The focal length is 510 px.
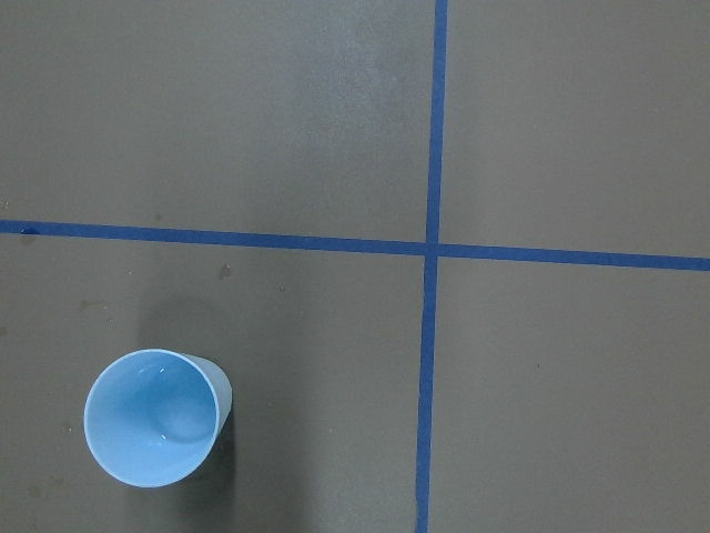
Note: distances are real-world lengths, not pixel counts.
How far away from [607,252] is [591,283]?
2.7cm

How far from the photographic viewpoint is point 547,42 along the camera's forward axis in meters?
0.407

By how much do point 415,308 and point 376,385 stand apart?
0.211ft

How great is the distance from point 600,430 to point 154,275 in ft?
1.149

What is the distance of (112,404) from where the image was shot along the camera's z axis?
0.317 m

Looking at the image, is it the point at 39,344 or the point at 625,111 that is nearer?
the point at 39,344

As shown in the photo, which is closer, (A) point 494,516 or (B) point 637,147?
(A) point 494,516

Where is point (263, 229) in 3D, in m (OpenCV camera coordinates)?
(-0.069, -0.027, 0.387)

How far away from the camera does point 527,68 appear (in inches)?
15.92

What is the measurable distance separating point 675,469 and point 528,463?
0.360 feet

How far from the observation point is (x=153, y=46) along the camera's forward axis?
0.400 metres

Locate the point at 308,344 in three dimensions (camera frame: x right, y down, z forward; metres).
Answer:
(-0.034, 0.059, 0.379)

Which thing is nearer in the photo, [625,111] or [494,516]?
[494,516]

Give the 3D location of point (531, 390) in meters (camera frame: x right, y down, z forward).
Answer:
(0.131, 0.093, 0.380)

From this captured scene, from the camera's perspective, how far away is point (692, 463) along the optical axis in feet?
1.237

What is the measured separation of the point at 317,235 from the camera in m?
0.388

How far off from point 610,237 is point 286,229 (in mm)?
248

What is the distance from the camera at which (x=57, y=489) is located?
365 mm

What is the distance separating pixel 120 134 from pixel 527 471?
396 mm

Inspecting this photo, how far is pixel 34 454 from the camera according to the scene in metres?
0.368

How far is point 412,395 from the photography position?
0.377 metres
